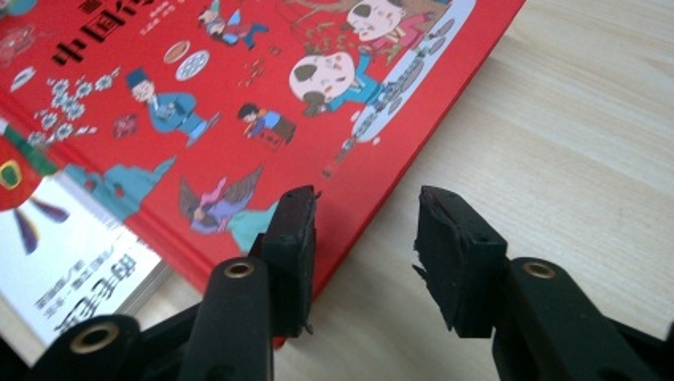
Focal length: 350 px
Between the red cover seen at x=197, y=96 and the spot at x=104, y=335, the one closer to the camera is the spot at x=104, y=335.
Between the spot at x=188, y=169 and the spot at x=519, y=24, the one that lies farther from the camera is the spot at x=519, y=24.
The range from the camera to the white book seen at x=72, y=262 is 5 inches.
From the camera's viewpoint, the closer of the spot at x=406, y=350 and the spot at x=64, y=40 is the spot at x=406, y=350.
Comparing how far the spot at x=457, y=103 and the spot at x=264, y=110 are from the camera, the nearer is the spot at x=264, y=110.
